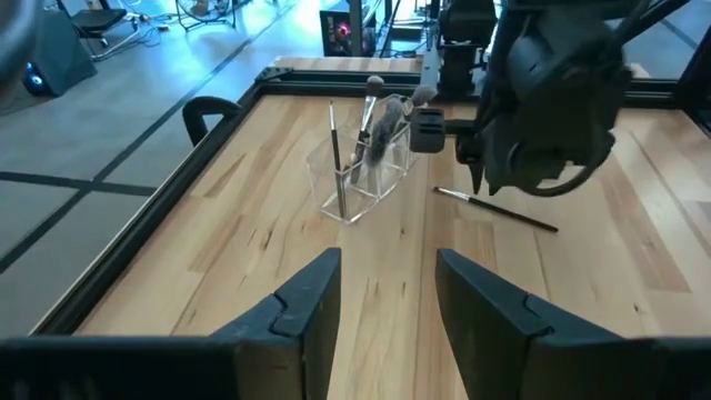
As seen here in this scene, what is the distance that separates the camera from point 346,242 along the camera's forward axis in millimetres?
413

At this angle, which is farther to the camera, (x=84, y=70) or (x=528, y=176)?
(x=84, y=70)

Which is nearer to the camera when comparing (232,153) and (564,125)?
(564,125)

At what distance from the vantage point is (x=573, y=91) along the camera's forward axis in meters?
0.22

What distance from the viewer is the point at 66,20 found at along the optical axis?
2.80 metres

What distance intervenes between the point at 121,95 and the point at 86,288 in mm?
2960

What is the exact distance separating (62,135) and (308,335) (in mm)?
3012

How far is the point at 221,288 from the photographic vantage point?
14.83 inches

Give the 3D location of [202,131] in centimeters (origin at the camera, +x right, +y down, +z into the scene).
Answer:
(-27.5, -12.7, 63.5)

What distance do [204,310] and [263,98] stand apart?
45.8cm

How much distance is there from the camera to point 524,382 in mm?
60

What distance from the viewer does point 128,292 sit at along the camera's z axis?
0.38 metres

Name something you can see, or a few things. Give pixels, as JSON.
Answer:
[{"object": "clear plastic holder", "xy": [361, 182]}]

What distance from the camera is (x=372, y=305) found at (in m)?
0.35

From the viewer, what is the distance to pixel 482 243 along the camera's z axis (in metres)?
0.40

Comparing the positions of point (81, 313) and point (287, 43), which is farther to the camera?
point (287, 43)

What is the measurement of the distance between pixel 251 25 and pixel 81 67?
1633 mm

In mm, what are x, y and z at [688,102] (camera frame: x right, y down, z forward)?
(525, -160, 566)
